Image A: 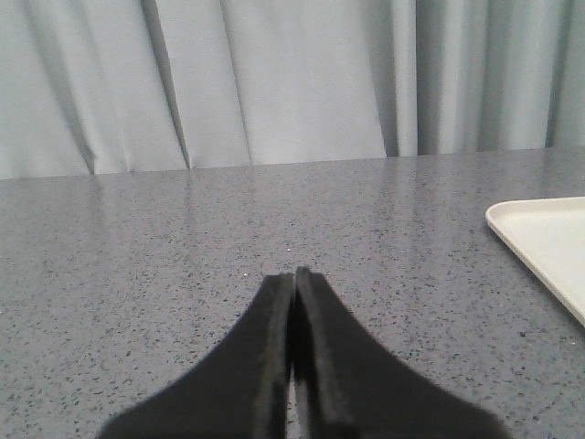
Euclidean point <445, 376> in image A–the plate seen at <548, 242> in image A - 179 millimetres
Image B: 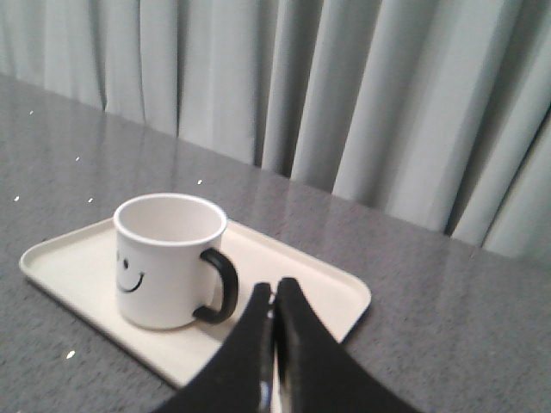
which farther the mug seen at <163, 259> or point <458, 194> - point <458, 194>
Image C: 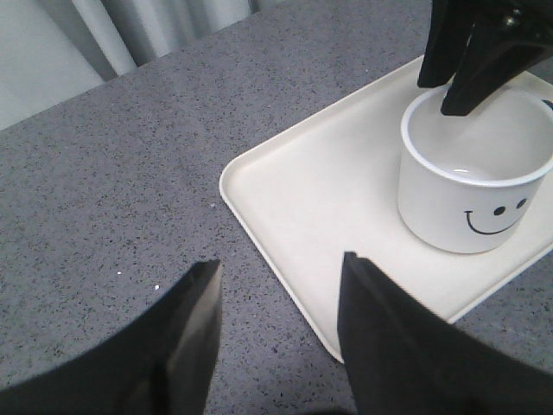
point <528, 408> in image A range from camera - 202 millimetres
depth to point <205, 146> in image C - 427 millimetres
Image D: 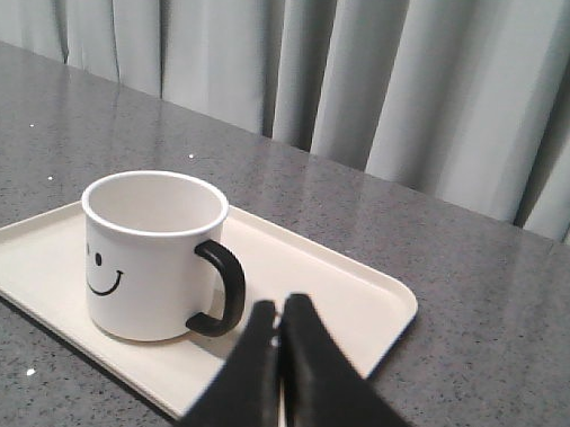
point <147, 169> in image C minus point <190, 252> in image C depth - 68 millimetres
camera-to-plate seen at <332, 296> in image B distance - 437 millimetres
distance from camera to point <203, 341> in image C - 96 millimetres
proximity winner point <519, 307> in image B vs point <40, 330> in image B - point <40, 330> in image B
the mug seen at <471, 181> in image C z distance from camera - 240 millimetres
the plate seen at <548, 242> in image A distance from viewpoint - 345 millimetres
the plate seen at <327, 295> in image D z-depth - 444 millimetres
